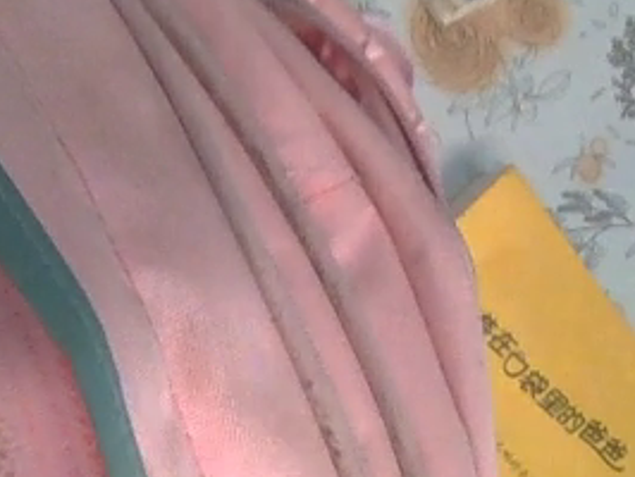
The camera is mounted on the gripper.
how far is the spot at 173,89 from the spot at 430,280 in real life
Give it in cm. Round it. 8 cm
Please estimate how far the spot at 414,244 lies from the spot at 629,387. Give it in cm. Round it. 16 cm
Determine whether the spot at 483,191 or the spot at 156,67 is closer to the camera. the spot at 156,67
